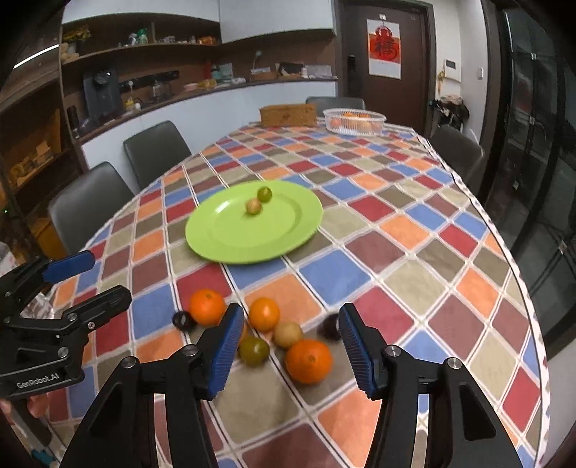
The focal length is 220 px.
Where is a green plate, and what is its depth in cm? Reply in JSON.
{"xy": [223, 233], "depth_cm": 33.8}
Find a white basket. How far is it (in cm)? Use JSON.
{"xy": [359, 125], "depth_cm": 72.9}
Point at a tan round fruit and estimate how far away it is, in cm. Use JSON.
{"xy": [288, 333], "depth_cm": 19.1}
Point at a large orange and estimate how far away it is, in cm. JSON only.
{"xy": [309, 358], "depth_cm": 16.3}
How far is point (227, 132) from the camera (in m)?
1.658
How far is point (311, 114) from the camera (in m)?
0.848
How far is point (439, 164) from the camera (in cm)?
54.1
